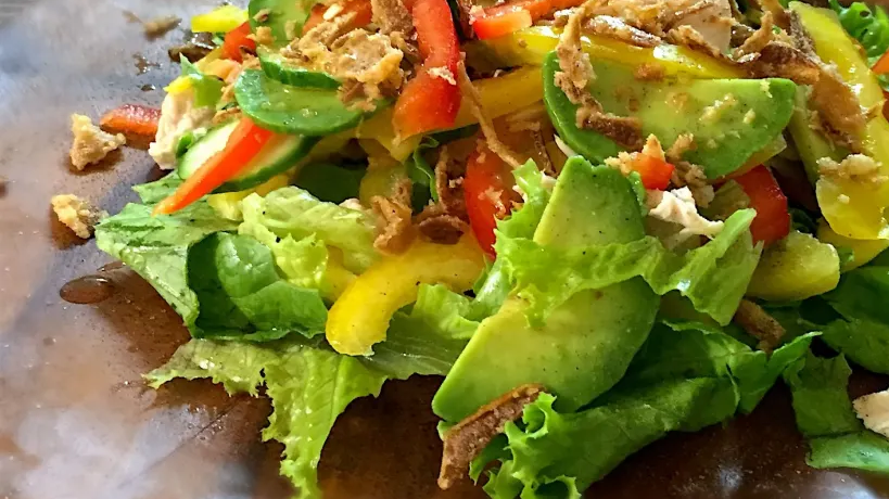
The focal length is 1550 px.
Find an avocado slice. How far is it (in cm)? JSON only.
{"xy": [572, 325], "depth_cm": 40.9}
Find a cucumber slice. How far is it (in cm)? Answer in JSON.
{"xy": [297, 106], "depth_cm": 44.7}
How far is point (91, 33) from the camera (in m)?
0.511
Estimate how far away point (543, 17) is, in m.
0.459
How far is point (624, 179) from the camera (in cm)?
41.5
